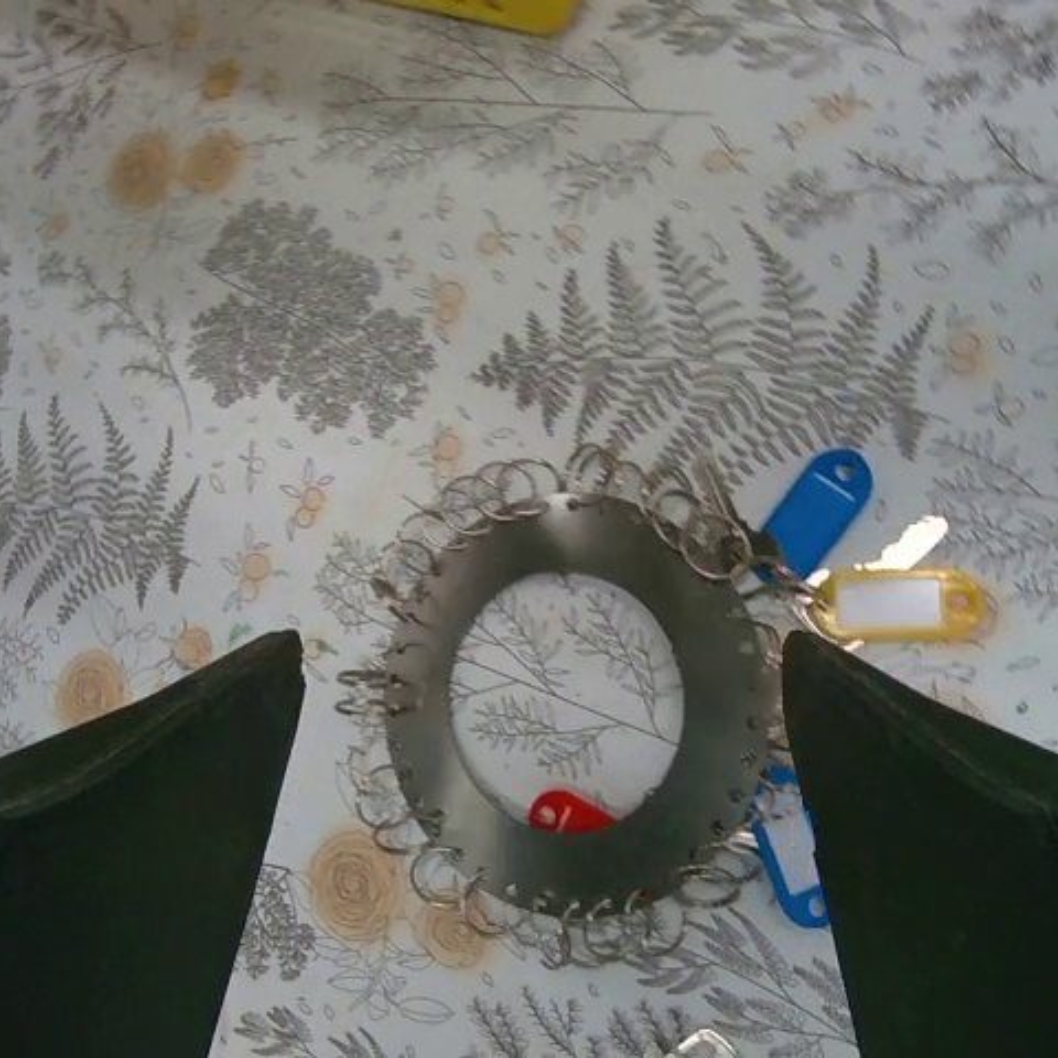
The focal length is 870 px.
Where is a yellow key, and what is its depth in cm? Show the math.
Location: (862, 605)
Edges: (814, 605), (984, 605)
Apparent size = 984 - 814 = 170 px
True size ≈ 4.9 cm
Distance = focal length · true size / apparent size = 870 · 4.9 / 170 = 25.1 cm
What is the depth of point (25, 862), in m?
0.071
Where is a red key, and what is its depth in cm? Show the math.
Location: (563, 814)
Edges: (530, 811), (605, 811)
Apparent size = 605 - 530 = 75 px
True size ≈ 2.6 cm
Distance = focal length · true size / apparent size = 870 · 2.6 / 75 = 30.2 cm
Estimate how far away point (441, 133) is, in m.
0.342
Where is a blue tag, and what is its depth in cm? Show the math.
Location: (823, 501)
Edges: (783, 552), (860, 456)
Apparent size = √((860 - 783)² + (552 - 456)²) = 123 px
True size ≈ 3.8 cm
Distance = focal length · true size / apparent size = 870 · 3.8 / 123 = 26.9 cm
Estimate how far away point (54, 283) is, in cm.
40.4
